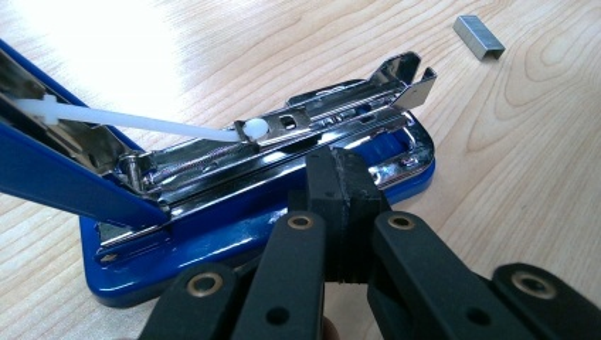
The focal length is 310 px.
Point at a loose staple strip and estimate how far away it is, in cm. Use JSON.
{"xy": [479, 37], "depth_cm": 18.4}
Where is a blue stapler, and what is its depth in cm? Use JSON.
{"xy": [234, 206], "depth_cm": 10.1}
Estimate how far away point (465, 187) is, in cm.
13.1
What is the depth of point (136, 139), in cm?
13.5
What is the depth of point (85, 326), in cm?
9.4
